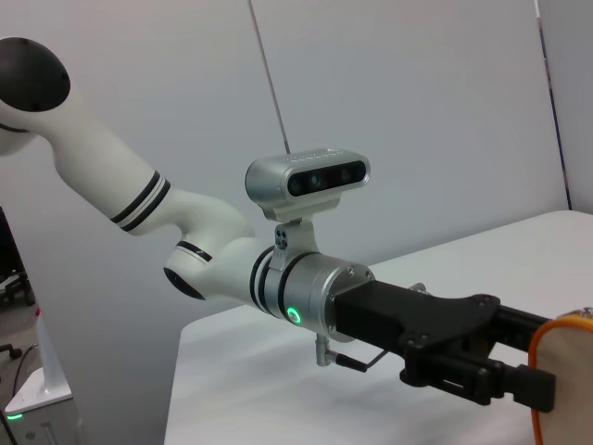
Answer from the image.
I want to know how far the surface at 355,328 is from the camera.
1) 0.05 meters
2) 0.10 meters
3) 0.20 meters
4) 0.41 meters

4) 0.41 meters

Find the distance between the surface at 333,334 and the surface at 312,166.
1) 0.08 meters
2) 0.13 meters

2) 0.13 meters

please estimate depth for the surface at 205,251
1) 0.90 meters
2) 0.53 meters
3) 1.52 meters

2) 0.53 meters

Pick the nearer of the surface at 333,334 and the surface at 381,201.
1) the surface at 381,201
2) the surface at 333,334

2) the surface at 333,334

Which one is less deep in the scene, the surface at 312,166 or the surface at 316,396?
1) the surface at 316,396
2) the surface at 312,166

2) the surface at 312,166

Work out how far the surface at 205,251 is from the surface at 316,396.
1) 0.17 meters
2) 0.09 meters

1) 0.17 meters

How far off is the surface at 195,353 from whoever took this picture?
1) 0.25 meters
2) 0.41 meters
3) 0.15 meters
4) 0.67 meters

4) 0.67 meters

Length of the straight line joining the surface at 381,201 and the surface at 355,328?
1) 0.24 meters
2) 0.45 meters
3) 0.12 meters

2) 0.45 meters

